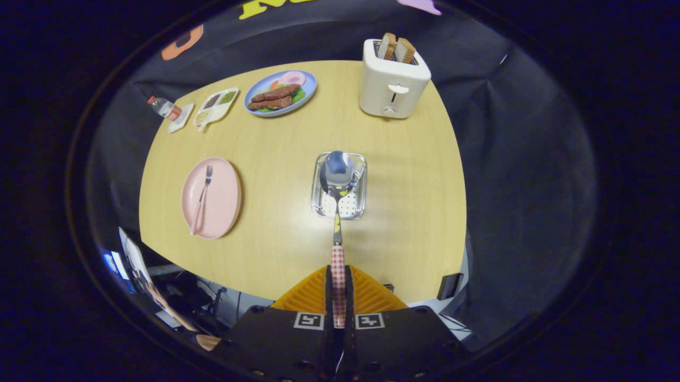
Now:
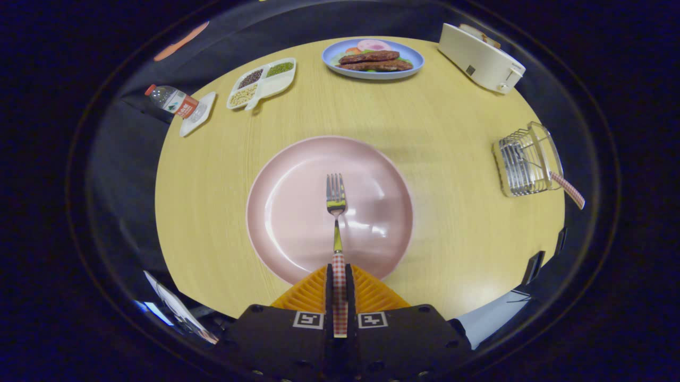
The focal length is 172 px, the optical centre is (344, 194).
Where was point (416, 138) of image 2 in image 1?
[262, 161]
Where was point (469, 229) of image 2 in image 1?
[275, 226]
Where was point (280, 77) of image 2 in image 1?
[223, 107]
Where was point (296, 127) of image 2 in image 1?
[215, 147]
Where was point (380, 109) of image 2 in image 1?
[254, 140]
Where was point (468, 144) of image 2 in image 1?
[299, 168]
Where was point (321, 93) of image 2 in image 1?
[234, 124]
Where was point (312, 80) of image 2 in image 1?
[236, 114]
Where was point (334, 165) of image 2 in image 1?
[218, 173]
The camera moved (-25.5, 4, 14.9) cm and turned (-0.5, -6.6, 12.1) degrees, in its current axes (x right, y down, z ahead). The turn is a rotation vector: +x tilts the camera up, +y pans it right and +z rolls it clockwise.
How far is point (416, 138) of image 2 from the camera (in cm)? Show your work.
In image 1: (262, 161)
Lens distortion: too large to triangulate
Estimated depth ≈ 21.2 cm
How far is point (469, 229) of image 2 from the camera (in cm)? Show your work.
In image 1: (275, 226)
Lens distortion: too large to triangulate
Estimated depth ≈ 18.4 cm
